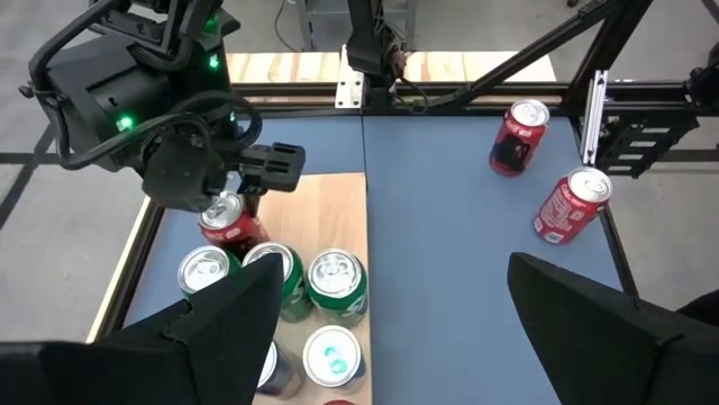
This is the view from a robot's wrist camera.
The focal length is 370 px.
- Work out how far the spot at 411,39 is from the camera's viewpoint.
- Roughly 2.03 metres.
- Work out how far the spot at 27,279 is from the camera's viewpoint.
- Roughly 1.48 metres.
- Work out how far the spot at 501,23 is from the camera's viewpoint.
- Roughly 2.16 metres.
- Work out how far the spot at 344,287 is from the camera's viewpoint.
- Roughly 0.36 metres.
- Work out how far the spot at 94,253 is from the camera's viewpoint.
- Roughly 1.53 metres.
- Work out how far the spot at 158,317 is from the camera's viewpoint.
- Roughly 0.07 metres.
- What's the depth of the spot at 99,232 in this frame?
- Roughly 1.58 metres.
